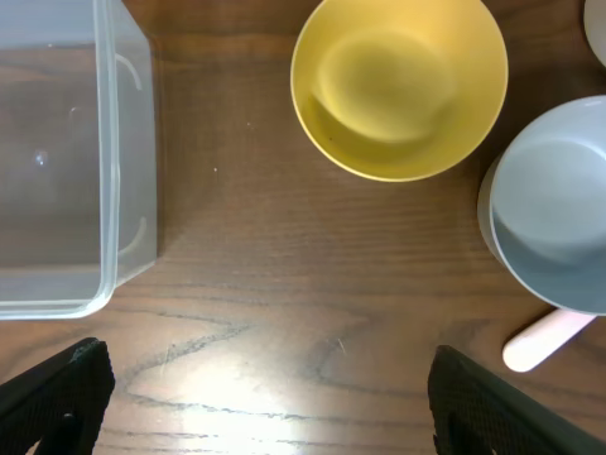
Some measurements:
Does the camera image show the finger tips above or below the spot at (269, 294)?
The finger tips appear below the spot at (269, 294) in the camera image.
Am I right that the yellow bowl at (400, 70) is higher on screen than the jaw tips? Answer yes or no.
Yes.
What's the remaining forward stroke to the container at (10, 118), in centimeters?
22.6 cm more.
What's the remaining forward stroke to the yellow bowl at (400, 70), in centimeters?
21.6 cm more.
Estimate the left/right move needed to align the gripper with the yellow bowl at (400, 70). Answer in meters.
Around 0.089 m right.
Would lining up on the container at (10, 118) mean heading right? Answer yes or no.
no
